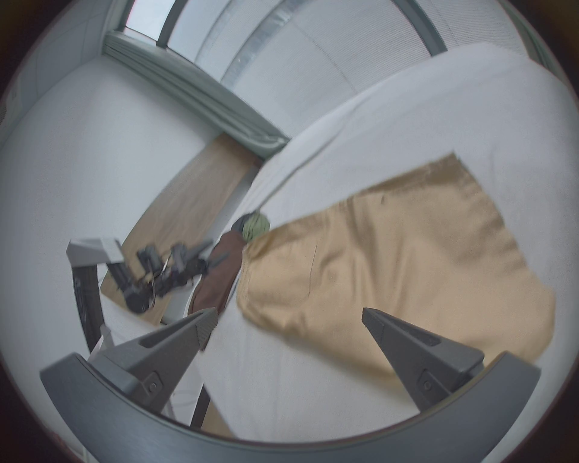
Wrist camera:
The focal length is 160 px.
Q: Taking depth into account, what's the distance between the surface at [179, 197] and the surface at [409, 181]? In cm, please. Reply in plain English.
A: The Euclidean distance from the surface at [179, 197] to the surface at [409, 181] measures 112.3 cm.
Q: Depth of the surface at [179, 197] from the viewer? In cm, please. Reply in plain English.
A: The depth of the surface at [179, 197] is 87.3 cm.
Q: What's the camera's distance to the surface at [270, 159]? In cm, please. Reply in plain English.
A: From the viewpoint of this photo, the surface at [270, 159] is 123.2 cm away.
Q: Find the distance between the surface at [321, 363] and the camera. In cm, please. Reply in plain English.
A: The range from the camera to the surface at [321, 363] is 16.1 cm.
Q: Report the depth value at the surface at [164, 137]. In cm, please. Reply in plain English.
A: The distance between the lens and the surface at [164, 137] is 86.9 cm.
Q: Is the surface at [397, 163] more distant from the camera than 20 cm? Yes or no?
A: yes
